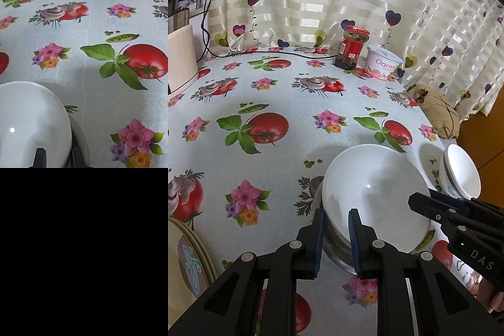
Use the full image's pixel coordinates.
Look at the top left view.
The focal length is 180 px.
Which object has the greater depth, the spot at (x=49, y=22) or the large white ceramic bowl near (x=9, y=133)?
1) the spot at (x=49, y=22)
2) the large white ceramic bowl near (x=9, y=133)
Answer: 1
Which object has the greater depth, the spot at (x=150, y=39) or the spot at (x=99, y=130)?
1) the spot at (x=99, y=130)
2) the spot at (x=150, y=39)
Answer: 2
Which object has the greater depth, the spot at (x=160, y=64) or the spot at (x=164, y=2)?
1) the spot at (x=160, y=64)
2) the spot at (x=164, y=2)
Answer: 2
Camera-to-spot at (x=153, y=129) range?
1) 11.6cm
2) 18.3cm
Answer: 2
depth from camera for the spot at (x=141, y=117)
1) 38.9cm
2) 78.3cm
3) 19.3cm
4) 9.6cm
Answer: 3
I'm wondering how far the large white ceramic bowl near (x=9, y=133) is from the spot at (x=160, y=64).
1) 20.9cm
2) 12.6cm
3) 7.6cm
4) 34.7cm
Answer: 1
